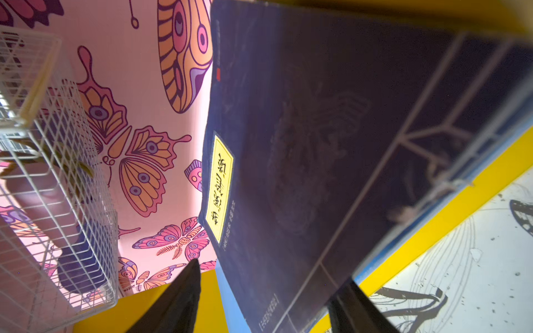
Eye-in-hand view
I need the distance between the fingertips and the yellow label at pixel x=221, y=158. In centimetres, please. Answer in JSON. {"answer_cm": 9.2}
